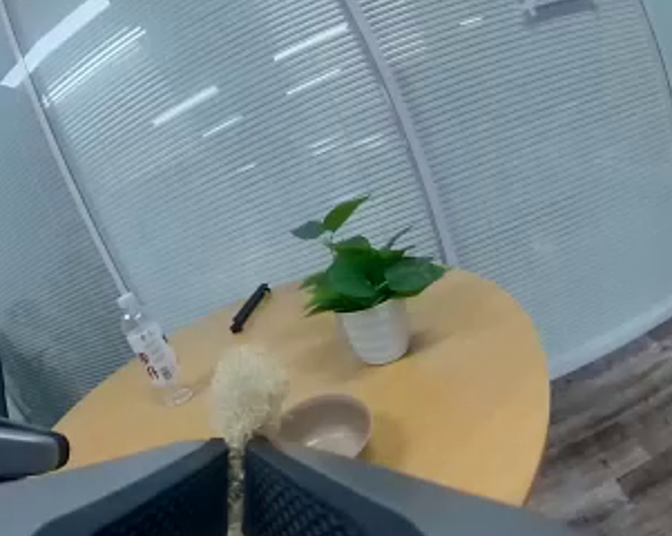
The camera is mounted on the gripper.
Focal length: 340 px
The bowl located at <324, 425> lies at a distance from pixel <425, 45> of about 1058mm.
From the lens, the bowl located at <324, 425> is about 374mm away.
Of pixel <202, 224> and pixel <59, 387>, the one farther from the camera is pixel <59, 387>.
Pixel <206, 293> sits 1111mm from the camera.
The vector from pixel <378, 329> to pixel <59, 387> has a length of 1644mm.
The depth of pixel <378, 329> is 458mm.
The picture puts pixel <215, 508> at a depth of 85mm.
